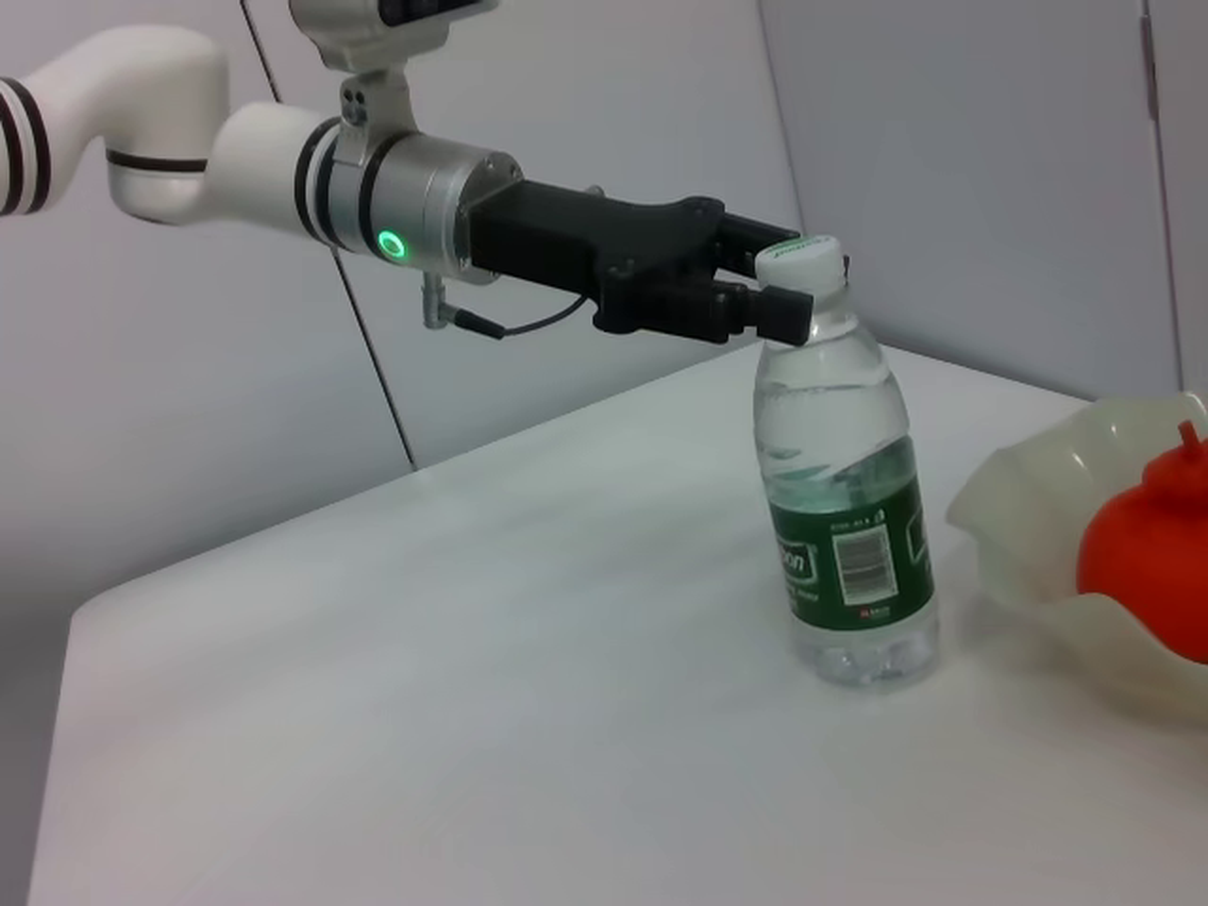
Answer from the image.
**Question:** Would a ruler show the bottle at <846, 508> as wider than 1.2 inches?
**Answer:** Yes.

